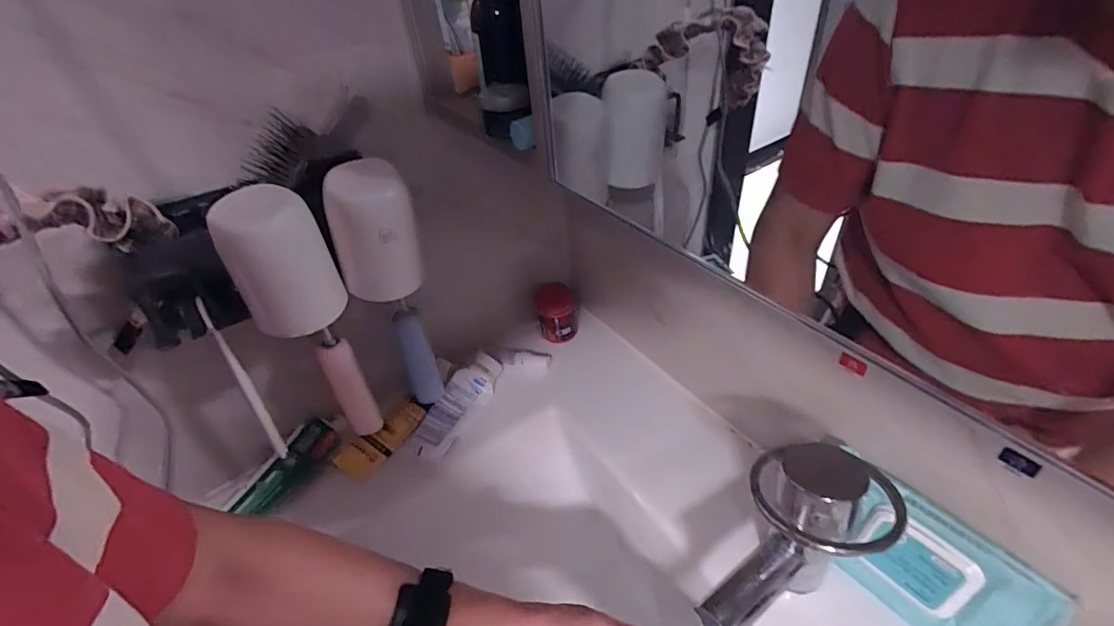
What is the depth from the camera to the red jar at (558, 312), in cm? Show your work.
Edge pixels: (555, 281), (555, 343)
True span across the line of sight ≈ 8.8 cm
Span in the image = 343 - 281 = 62 px
Focal length ≈ 500 px
Distance = focal length × true span / span in the image = 500 × 8.8 / 62 = 71.0 cm
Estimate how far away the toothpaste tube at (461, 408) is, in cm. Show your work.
Edge pixels: (492, 356), (420, 456)
True span across the line of sight ≈ 14.8 cm
Span in the image = √((492 - 420)² + (456 - 356)²) = 123 px
Distance = focal length × true span / span in the image = 500 × 14.8 / 123 = 60.2 cm
